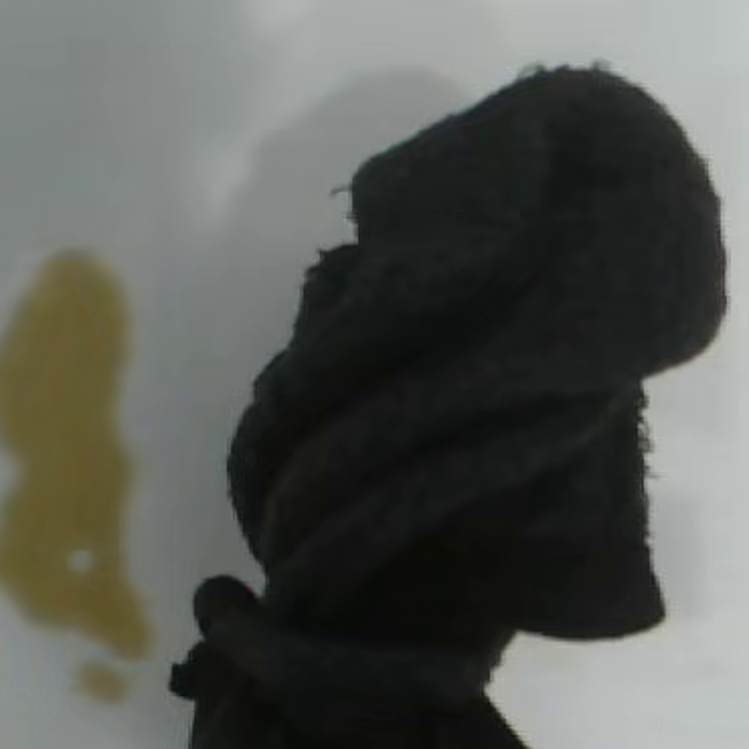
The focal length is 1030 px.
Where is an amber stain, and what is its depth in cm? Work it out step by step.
Pixel: (53, 555)
Edge pixels: (45, 263), (68, 628)
Size in the image = √((68 - 45)² + (628 - 263)²) = 366 px
Real size ≈ 7.5 cm
Depth = focal length · real size / size in the image = 1030 · 7.5 / 366 = 21.1 cm
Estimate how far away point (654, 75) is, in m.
0.180
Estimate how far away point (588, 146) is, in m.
0.115
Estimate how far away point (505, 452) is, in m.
0.114
